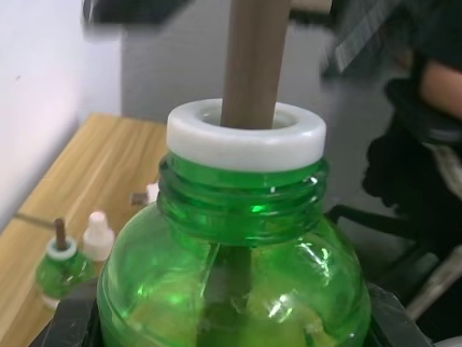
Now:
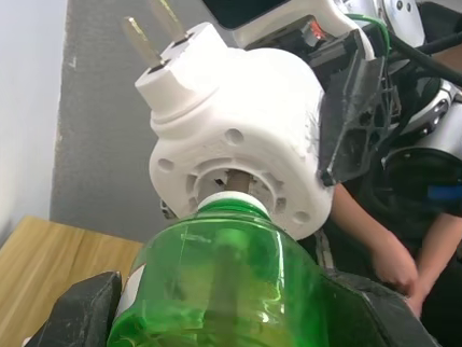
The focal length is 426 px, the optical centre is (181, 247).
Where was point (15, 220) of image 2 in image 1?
[82, 116]
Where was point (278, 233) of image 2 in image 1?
moved
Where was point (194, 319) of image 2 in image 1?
moved
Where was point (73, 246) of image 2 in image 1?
[142, 138]
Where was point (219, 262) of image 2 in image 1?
moved
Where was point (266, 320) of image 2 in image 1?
moved
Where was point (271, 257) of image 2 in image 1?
moved
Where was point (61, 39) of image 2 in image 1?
out of view
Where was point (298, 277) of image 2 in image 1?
on the gripper
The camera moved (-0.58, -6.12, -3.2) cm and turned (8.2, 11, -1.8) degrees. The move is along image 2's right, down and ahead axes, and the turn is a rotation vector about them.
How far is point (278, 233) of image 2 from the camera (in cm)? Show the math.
Same point in image 1: it moved, so can't triangulate
Estimated depth ≈ 9.1 cm
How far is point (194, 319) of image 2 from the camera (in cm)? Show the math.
Same point in image 1: it moved, so can't triangulate
Estimated depth ≈ 7.4 cm
